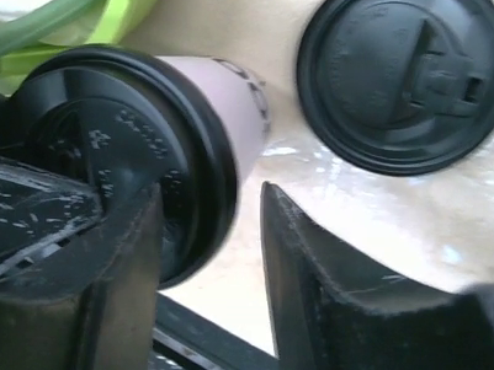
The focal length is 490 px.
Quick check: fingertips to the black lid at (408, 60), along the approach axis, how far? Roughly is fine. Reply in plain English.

Along the gripper's pointing direction, the black lid at (408, 60) lies ahead of the fingertips by 8 cm.

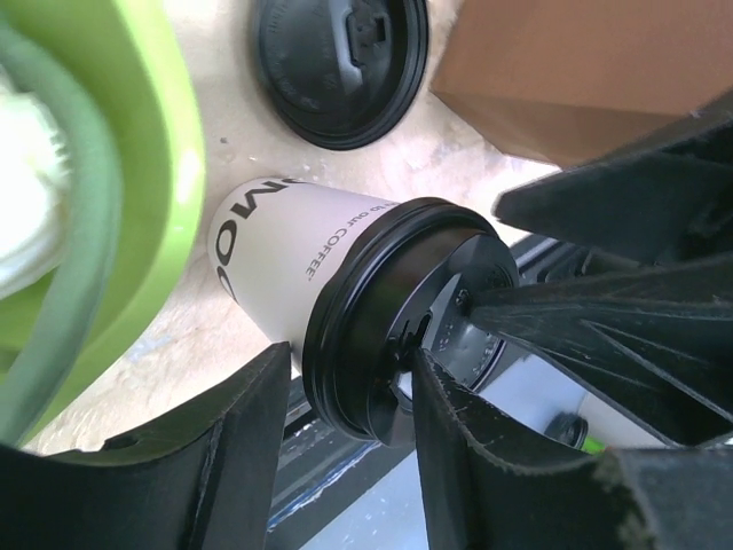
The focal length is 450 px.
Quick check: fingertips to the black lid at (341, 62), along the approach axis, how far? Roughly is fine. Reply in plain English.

Along the gripper's pointing direction, the black lid at (341, 62) lies ahead of the fingertips by 14 cm.

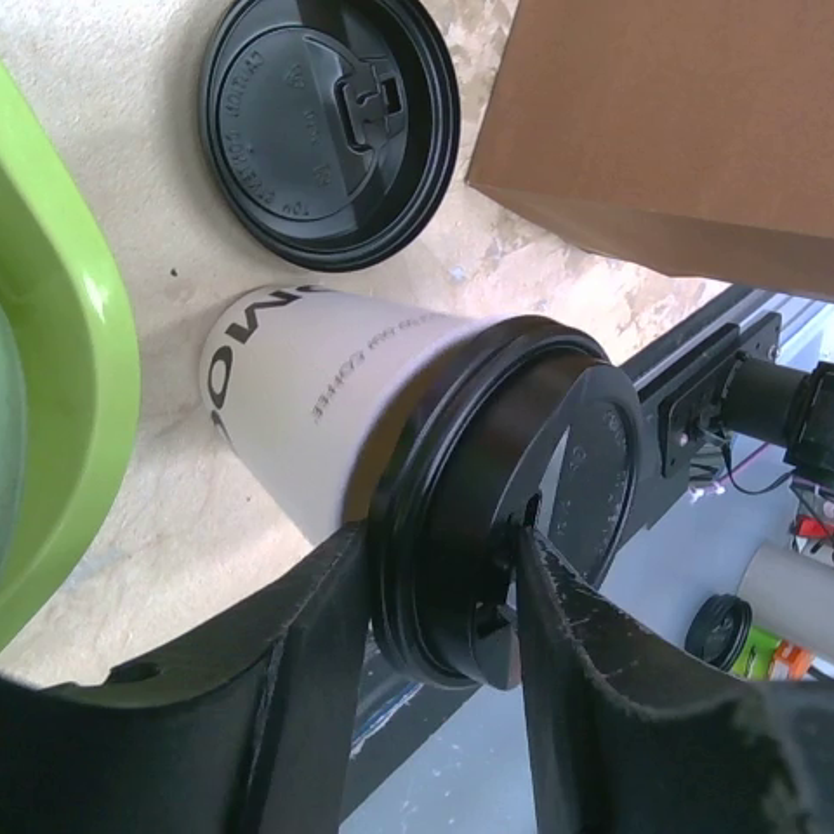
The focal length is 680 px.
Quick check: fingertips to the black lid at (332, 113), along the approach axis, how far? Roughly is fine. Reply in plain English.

Along the gripper's pointing direction, the black lid at (332, 113) lies ahead of the fingertips by 15 cm.

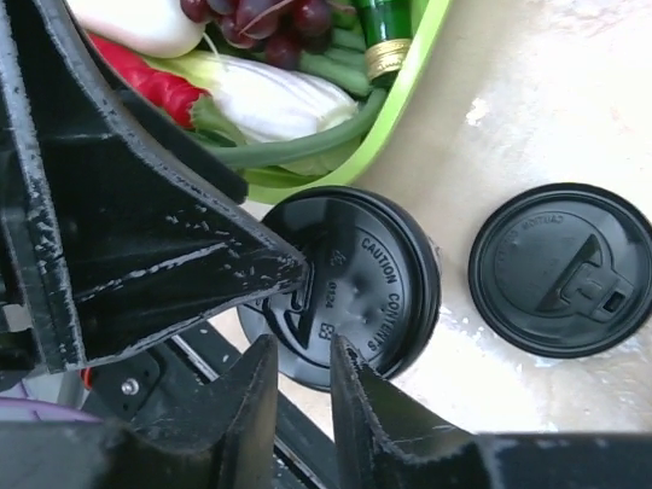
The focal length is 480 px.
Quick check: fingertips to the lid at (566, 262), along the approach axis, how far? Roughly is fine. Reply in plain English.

Along the gripper's pointing direction, the lid at (566, 262) lies ahead of the fingertips by 9 cm.

